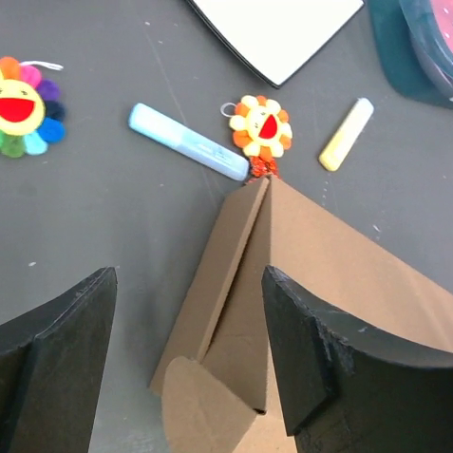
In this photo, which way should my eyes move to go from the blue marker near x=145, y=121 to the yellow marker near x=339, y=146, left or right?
Right
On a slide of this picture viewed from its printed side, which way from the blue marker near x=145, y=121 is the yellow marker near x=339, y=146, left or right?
Right
